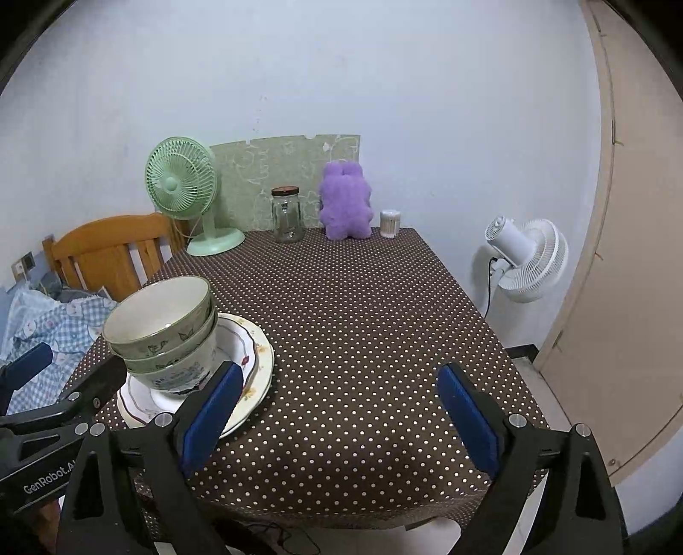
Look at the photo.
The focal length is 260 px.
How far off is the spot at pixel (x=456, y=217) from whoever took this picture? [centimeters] ~78.0 cm.
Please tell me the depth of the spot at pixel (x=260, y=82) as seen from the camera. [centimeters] ~53.3 cm.
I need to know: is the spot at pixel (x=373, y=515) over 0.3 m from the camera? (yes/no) No.
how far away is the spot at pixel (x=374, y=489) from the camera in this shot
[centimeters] ~18.8 cm.
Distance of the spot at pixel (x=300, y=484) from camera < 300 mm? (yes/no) Yes.
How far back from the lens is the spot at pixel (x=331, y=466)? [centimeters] ~21.0 cm.
